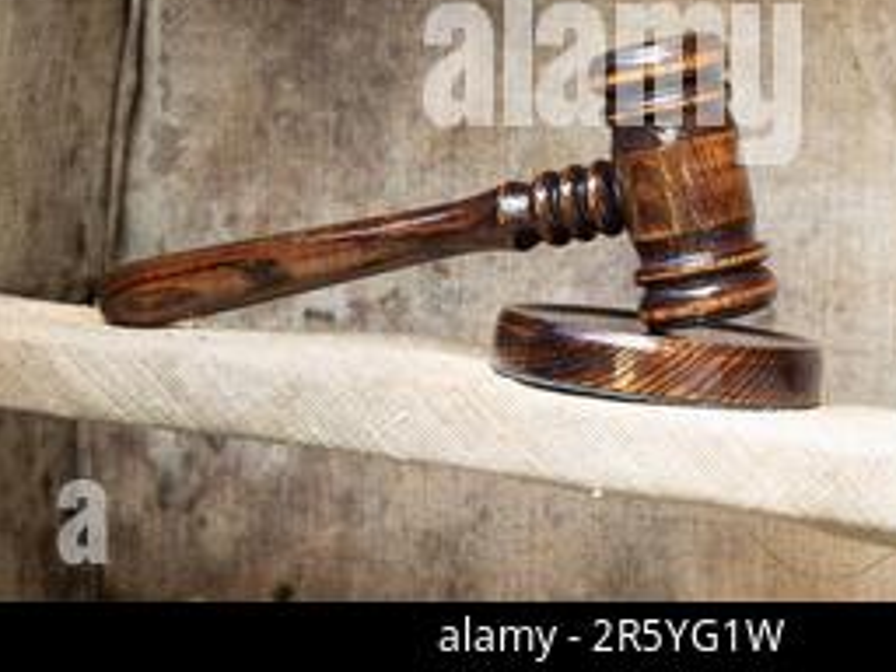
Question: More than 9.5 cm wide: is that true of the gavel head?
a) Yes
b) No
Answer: b) No

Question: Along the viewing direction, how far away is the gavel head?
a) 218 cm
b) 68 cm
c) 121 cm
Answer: c) 121 cm

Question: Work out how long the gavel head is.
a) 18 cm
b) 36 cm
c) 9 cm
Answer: c) 9 cm

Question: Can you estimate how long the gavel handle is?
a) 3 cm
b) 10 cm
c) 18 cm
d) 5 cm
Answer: c) 18 cm

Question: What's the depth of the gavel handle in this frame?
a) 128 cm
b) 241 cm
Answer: a) 128 cm

